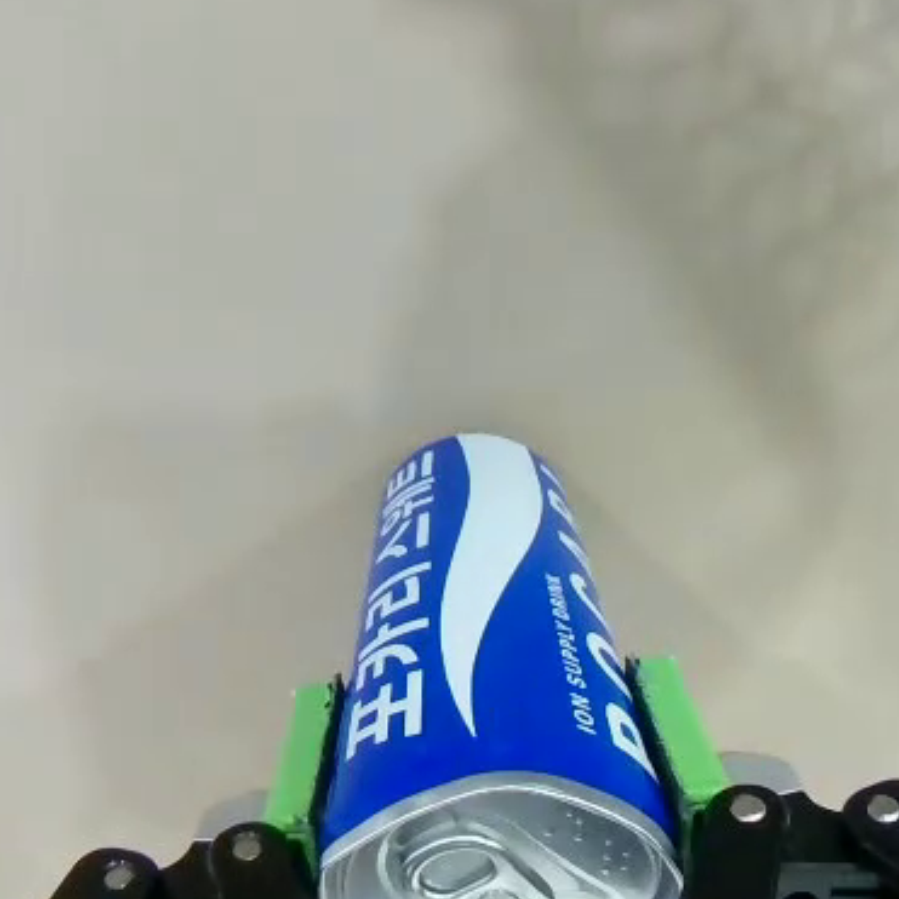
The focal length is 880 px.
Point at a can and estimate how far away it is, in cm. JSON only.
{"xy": [495, 815], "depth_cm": 10.2}
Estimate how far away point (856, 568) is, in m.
0.242
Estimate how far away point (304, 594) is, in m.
0.250
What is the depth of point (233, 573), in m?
0.248
